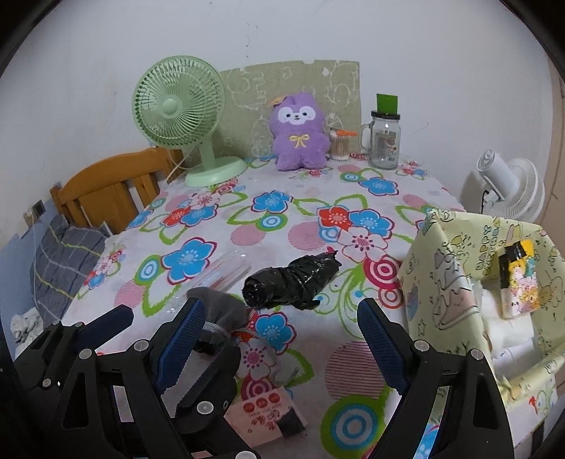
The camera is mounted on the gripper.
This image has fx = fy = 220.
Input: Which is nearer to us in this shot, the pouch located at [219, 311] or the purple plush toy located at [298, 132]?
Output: the pouch
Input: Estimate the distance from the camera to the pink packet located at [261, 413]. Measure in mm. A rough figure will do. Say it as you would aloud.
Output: one hundred twenty-six millimetres
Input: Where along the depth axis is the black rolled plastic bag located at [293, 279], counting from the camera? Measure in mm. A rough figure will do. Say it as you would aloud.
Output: one hundred ninety-eight millimetres
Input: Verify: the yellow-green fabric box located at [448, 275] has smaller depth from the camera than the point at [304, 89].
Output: yes
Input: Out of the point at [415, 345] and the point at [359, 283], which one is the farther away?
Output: the point at [359, 283]
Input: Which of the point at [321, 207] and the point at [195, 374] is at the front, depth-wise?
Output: the point at [195, 374]
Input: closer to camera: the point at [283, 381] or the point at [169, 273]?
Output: the point at [283, 381]
